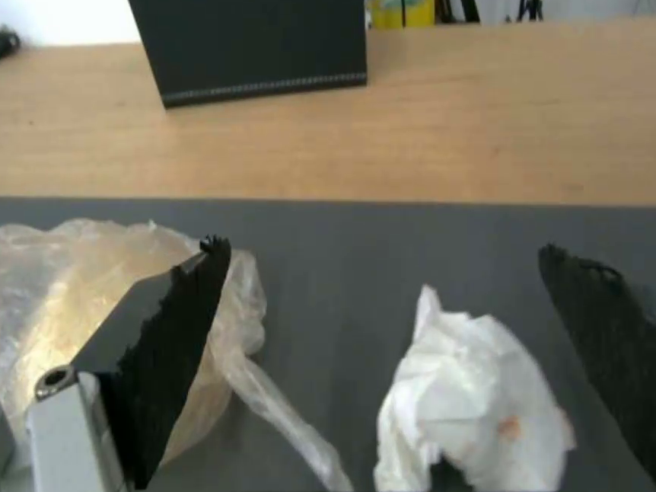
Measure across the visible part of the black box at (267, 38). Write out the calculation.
True size ≈ 19.7 cm
Edge pixels: (143, 42), (365, 36)
Apparent size = √((365 − 143)² + (42 − 36)²) = 222 px
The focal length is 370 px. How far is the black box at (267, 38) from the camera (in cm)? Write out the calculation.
Depth = focal length × true size ÷ apparent size = 370 × 19.7 ÷ 222 = 32.8 cm
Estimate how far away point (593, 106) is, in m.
0.321
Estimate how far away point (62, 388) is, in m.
0.069
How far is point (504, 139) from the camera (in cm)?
29.7
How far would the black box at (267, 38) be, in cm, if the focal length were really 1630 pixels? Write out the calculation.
Depth = focal length × true size ÷ apparent size = 1630 × 19.7 ÷ 222 = 144.6 cm
